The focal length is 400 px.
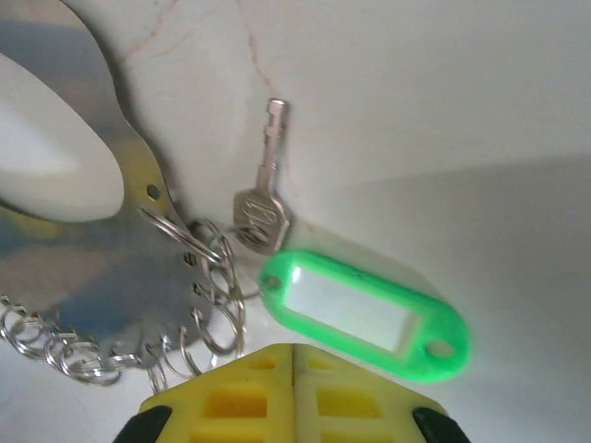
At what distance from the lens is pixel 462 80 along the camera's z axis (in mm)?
65

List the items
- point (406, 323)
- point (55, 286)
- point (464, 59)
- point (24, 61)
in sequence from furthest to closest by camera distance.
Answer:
point (55, 286) → point (24, 61) → point (406, 323) → point (464, 59)

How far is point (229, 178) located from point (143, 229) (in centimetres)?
3.5

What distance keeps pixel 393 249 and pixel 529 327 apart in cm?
2.9

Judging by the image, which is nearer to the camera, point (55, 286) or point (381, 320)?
point (381, 320)

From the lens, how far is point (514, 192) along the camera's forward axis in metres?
0.068

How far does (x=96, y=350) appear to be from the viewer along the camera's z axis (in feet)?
0.473

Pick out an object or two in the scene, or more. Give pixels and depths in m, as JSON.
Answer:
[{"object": "silver blade", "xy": [269, 156], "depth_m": 0.085}, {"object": "fringe", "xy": [209, 340], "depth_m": 0.115}, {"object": "green-tagged key", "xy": [365, 315], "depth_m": 0.089}]

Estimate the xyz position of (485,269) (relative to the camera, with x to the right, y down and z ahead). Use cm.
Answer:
(3.6, 0.9, 7.5)

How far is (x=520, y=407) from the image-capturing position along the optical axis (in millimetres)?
82

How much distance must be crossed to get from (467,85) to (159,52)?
0.064 meters

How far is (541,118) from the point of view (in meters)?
0.062

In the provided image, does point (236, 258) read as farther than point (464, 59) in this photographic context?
Yes

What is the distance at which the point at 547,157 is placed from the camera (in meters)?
0.064

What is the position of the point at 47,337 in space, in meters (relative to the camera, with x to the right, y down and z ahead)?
(-0.101, 0.047, 0.156)

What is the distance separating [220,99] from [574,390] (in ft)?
0.302

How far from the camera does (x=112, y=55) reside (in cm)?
9.3

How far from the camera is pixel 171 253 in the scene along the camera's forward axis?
0.353 feet
